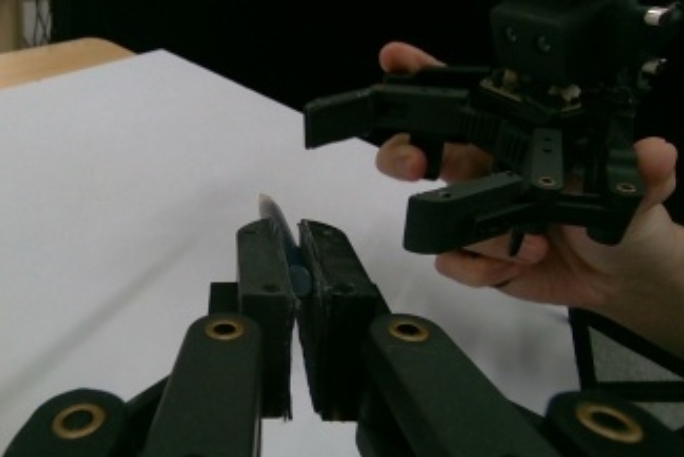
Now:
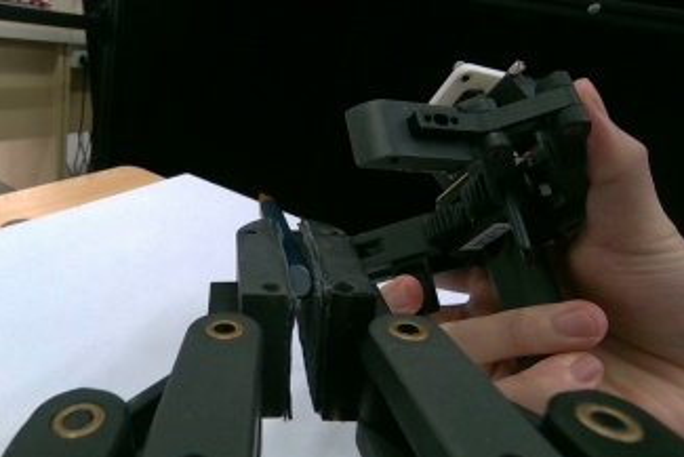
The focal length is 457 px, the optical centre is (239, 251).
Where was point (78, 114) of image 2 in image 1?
out of view
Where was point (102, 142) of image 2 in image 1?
[63, 14]
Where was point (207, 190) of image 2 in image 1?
[187, 70]
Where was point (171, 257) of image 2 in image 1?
[146, 143]
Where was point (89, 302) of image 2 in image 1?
[56, 189]
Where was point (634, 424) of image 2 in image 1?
on the gripper
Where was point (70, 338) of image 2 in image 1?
[36, 227]
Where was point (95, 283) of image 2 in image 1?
[62, 168]
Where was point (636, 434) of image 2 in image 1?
on the gripper
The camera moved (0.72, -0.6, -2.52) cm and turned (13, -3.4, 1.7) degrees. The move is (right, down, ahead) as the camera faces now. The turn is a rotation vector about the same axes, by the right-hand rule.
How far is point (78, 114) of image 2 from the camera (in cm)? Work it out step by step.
In image 1: out of view, so can't triangulate
Depth ≈ 178.7 cm
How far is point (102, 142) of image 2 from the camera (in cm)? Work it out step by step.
In image 1: (63, 14)
Lens distortion: small
With the camera's turn undone = (63, 14) rotated by (-13, 3.4, -1.7) degrees = (102, 141)
Disparity in y = 141 - 142 = -1 px, too small to triangulate
Depth ≈ 148.6 cm
